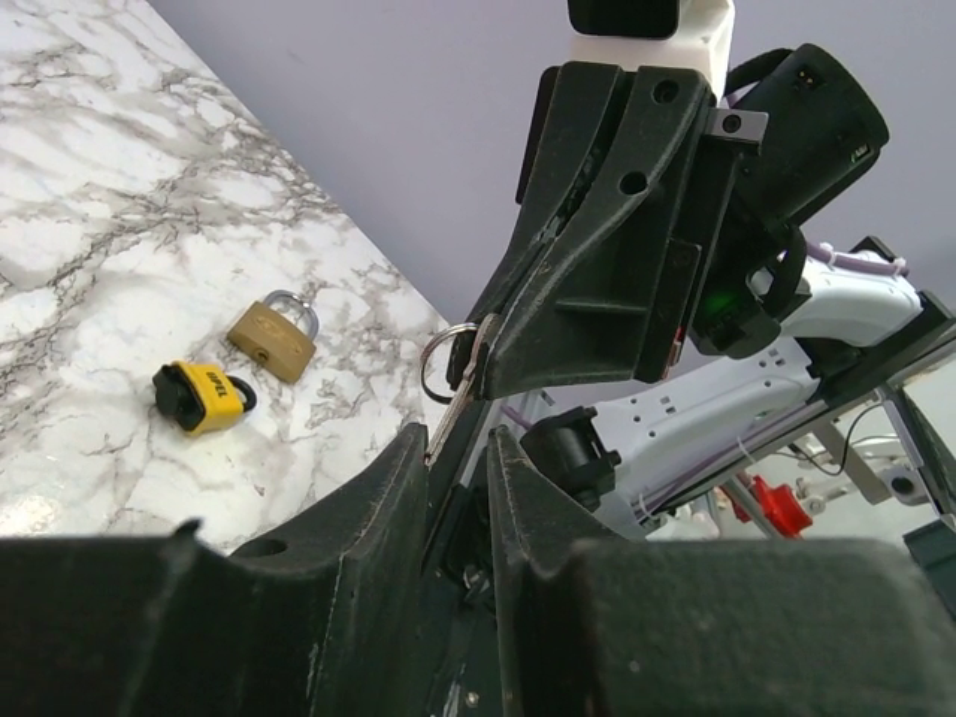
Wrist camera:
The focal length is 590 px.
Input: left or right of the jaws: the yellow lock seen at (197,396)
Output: Going by the photo, left.
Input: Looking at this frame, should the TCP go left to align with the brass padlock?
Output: Yes
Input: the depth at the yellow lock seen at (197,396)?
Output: I'd estimate 38.1 cm.
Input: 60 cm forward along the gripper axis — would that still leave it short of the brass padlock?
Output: No
